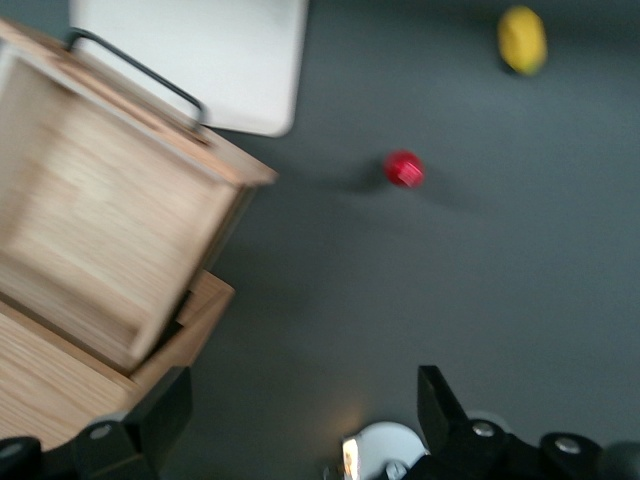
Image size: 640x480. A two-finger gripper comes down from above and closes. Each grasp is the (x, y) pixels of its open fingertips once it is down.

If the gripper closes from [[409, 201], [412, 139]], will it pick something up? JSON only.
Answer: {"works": true}

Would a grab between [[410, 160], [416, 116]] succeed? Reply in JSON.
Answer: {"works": false, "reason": "finger_hits_object"}

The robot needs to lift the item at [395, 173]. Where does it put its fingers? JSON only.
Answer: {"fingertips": [[402, 140], [406, 199]]}

